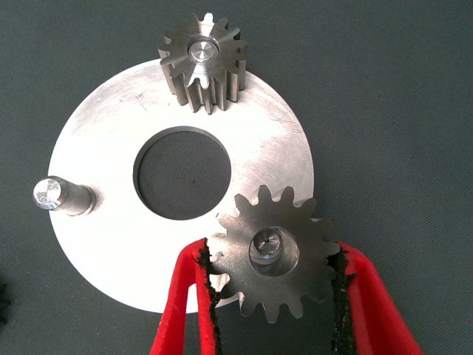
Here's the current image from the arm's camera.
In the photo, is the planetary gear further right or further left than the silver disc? right
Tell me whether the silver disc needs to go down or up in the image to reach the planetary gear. up
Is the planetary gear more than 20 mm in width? yes
